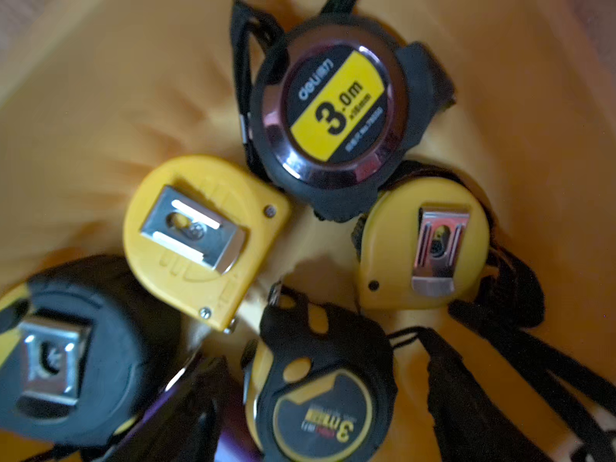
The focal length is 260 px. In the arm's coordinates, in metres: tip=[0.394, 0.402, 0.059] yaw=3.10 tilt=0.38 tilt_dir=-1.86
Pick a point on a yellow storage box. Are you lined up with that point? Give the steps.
Yellow storage box: pixel (89, 119)
Going straight down, the gripper lands at: (333, 371)
Offset right in the picture ≈ -0.082 m
Offset up in the picture ≈ 0.084 m
Picture right, in the arm's axes = (cos(yaw), sin(yaw)) = (cos(3.10), sin(3.10)) = (-0.999, 0.042)
Picture up, in the arm's axes = (-sin(yaw), cos(yaw)) = (-0.042, -0.999)
Move = offset right · picture right + offset up · picture up = -0.082 · (-0.999, 0.042) + 0.084 · (-0.042, -0.999) = (0.078, -0.087) m
Goal = tip + move = (0.394, 0.402) + (0.078, -0.087) = (0.472, 0.315) m
Distance to move = √(0.078² + (-0.087)²) = 0.117 m
Lined up (within 0.02 m)? 0.117 ≥ 0.02, so no
